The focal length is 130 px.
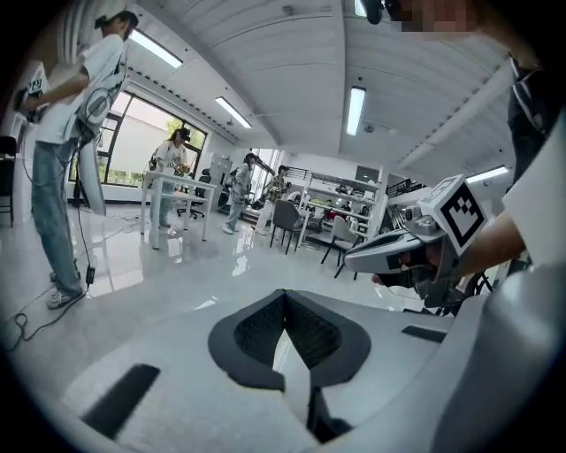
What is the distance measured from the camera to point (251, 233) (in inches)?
114.92

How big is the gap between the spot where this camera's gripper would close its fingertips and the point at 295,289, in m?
1.257

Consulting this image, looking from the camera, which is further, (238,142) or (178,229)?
(238,142)

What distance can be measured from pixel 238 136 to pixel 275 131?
1.771m

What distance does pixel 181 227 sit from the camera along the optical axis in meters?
1.926

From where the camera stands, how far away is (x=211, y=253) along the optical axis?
146.9 centimetres

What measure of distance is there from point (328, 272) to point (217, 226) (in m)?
2.323

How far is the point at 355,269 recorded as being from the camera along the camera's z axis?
0.549ft

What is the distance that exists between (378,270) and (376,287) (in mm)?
2052

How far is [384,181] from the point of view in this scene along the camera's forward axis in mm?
3101

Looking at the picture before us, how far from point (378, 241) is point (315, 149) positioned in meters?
4.427

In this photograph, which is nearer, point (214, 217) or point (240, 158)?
point (214, 217)

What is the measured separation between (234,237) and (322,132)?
3.291m

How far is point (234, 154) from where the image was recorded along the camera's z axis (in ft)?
15.692

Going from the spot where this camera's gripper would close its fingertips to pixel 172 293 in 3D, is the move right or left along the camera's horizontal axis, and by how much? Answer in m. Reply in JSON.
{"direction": "left", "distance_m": 0.768}

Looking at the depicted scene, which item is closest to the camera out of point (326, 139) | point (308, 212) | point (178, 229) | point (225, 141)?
point (178, 229)

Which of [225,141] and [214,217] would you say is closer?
[214,217]

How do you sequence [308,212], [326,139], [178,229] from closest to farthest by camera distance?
[178,229]
[308,212]
[326,139]

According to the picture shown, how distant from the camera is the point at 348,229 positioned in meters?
1.587

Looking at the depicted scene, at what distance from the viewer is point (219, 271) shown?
117.3 centimetres

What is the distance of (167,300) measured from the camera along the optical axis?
0.629 metres

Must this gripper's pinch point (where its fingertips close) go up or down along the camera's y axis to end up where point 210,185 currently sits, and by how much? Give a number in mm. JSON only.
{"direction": "up", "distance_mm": 558}

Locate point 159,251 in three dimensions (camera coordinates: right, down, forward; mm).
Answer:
(-1279, 280, 1084)

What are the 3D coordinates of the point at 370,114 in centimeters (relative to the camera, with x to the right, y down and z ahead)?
(166.5, -208.9, 182.2)

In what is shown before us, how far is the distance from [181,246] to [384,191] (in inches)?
178.50

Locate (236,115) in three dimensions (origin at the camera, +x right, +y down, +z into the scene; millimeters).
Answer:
(-1041, -2463, 2425)

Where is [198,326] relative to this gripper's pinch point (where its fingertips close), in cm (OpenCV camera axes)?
(-47.8, 51.3, 45.6)
